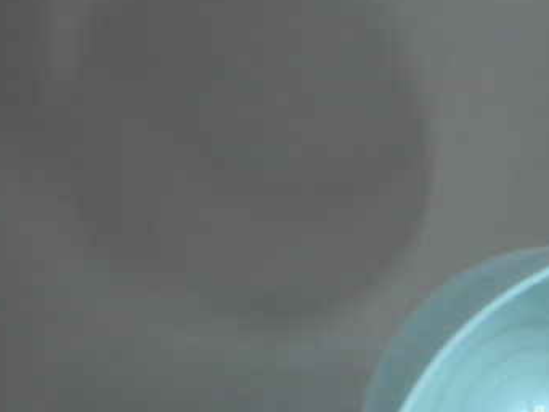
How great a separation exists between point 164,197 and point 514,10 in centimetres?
14.1

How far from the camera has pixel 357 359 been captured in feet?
0.92

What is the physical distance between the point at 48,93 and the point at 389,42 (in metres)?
0.11

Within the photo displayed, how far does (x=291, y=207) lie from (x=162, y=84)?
0.06 m

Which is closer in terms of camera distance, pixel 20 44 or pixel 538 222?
pixel 20 44

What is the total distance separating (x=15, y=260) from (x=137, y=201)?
4.1cm

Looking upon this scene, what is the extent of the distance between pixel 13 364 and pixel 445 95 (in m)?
0.17

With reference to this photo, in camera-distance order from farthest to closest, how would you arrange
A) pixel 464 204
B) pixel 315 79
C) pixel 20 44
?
pixel 464 204, pixel 315 79, pixel 20 44

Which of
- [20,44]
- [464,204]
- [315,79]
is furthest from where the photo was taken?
[464,204]

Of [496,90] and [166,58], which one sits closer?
[166,58]

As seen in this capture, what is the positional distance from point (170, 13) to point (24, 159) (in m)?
0.06

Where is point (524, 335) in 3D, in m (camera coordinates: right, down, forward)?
(0.071, 0.037, 0.213)

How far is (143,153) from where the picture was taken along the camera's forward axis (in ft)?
0.80

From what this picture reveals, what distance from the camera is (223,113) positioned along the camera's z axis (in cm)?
24.5

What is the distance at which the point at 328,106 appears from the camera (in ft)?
0.83

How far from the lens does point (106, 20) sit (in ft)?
0.75

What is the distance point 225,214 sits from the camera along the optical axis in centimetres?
25.4

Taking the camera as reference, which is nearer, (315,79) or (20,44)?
(20,44)

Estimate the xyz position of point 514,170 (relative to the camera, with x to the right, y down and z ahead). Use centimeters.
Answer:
(9.1, -1.3, 27.7)

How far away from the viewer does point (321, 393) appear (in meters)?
0.28

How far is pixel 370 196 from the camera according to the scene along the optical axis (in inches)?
10.44

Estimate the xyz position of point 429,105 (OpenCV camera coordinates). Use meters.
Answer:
(0.055, -0.036, 0.263)

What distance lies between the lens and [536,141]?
277 millimetres
